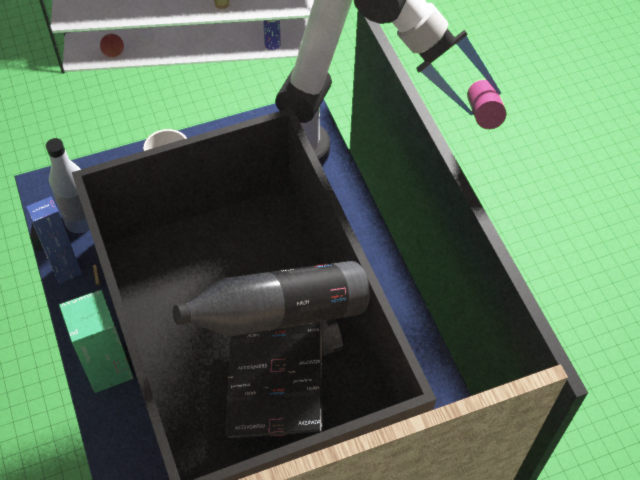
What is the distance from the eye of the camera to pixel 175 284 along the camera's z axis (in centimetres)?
178.1

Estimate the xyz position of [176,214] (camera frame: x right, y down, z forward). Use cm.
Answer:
(-27.1, -4.8, 183.5)

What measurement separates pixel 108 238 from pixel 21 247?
1033 millimetres

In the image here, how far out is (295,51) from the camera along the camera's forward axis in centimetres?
315.0

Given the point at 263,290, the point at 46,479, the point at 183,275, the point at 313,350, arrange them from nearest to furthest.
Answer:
the point at 263,290 → the point at 313,350 → the point at 183,275 → the point at 46,479

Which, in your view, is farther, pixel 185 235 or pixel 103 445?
pixel 185 235

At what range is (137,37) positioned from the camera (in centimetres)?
317.6

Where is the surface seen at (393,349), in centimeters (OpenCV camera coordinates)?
(11.5, 17.2, 152.5)

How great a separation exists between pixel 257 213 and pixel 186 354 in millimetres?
321

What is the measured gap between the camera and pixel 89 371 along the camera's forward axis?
1599 mm

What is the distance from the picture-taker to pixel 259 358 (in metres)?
1.61

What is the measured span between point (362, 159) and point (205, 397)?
2.471 ft

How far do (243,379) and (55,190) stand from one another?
1.604ft

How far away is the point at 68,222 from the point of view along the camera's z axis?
1817mm

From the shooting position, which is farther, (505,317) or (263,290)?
(505,317)

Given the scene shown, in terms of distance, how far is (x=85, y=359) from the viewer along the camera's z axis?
61.51 inches

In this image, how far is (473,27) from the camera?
3232mm
